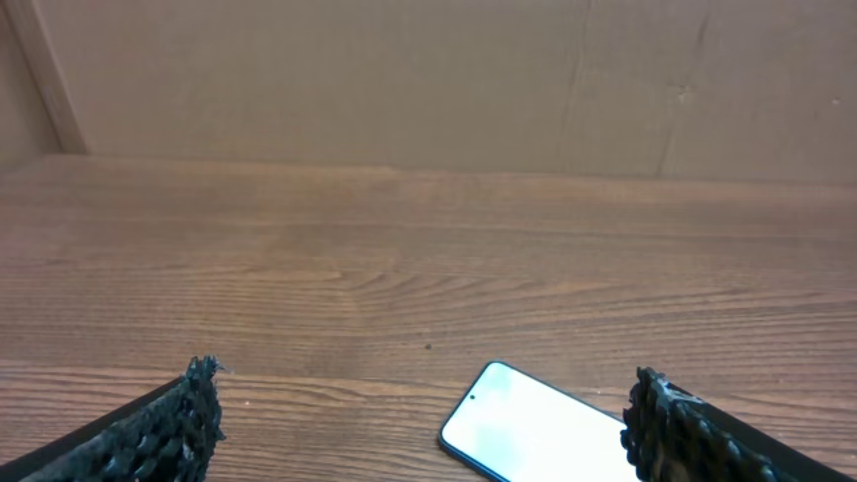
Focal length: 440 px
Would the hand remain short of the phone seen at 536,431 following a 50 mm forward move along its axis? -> yes
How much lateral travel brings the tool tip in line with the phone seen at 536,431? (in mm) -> 64 right
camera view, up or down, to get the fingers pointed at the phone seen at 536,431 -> down
